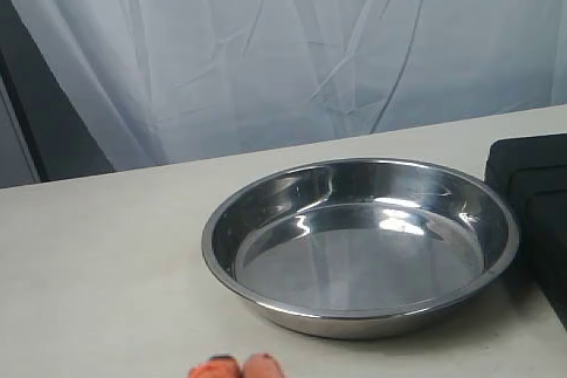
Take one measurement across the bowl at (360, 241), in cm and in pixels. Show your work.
True span ≈ 21.9 cm
Edge pixels: (202, 248), (517, 248)
Apparent span = 517 - 202 = 315 px
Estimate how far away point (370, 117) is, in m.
0.778
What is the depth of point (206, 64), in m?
0.745
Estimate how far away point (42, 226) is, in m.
0.611
